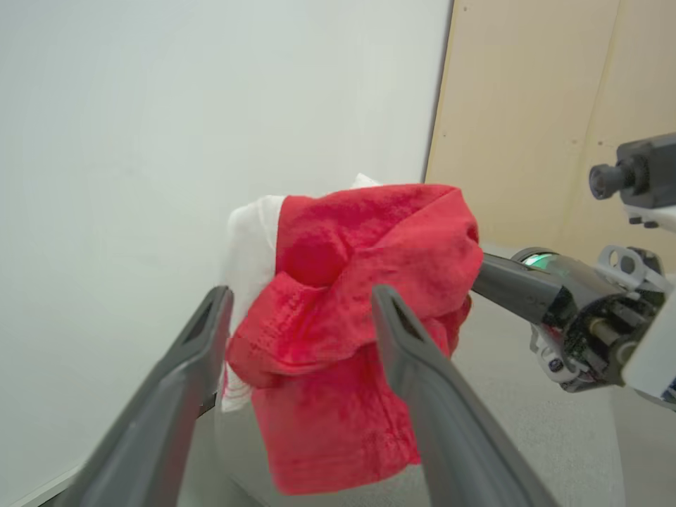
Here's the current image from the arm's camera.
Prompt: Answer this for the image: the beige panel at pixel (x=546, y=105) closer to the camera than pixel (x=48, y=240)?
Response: Nope.

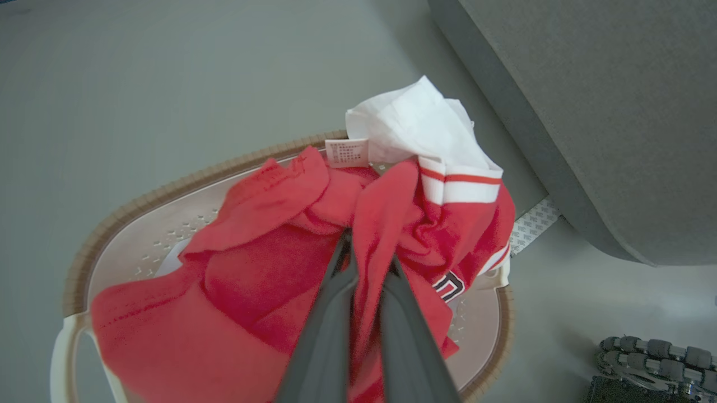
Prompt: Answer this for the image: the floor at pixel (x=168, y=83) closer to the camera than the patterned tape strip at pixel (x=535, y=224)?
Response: Yep.

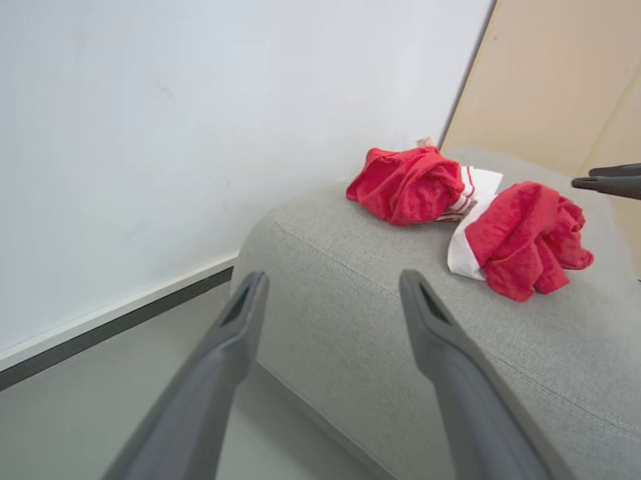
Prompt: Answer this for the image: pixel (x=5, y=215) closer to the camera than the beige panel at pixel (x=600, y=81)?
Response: Yep.

